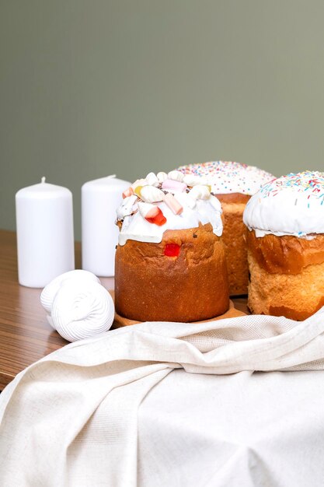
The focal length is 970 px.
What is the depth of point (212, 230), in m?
0.90
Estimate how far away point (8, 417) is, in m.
0.76
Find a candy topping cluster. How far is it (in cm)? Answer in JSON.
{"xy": [162, 194], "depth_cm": 87.6}
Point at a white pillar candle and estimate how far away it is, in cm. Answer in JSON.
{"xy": [43, 233], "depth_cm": 106.1}
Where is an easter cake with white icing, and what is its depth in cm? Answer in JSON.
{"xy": [169, 251], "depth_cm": 87.1}
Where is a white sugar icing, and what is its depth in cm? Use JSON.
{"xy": [172, 220], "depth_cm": 87.2}
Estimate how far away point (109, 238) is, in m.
1.11
